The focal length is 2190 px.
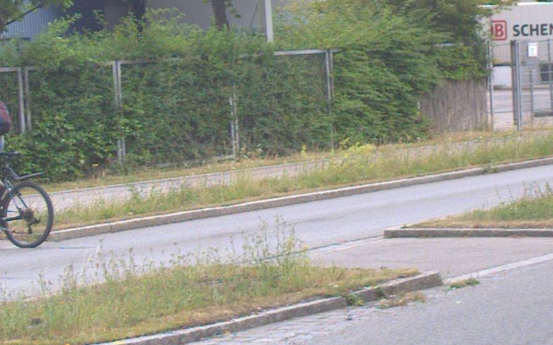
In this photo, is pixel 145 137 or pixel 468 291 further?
pixel 145 137

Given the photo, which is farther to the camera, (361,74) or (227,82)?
(361,74)

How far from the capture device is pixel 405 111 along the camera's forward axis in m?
39.5

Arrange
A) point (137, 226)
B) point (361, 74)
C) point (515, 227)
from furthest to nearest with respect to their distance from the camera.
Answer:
1. point (361, 74)
2. point (137, 226)
3. point (515, 227)

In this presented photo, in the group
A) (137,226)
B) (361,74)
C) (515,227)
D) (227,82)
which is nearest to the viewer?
(515,227)

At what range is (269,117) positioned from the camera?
36.2m

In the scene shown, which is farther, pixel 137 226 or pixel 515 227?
pixel 137 226

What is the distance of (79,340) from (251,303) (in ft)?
5.82

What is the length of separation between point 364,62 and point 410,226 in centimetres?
1705

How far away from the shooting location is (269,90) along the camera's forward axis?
1418 inches

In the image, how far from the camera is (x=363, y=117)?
38316 millimetres

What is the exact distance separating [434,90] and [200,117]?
697cm

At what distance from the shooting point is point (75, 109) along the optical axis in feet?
106

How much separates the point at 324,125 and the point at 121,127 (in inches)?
212

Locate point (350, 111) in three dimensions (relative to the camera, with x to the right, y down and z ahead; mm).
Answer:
(1290, -1054, 38104)

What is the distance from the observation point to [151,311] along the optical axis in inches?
562

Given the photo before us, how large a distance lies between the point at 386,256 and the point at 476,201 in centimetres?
591

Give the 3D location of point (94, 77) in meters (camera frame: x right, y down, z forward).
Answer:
(-2.73, -1.41, 32.70)

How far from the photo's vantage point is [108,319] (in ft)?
46.2

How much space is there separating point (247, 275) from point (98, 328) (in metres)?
2.93

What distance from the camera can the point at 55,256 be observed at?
20.8m

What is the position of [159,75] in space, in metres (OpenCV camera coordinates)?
(-1.80, -1.48, 33.64)

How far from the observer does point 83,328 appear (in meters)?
13.7
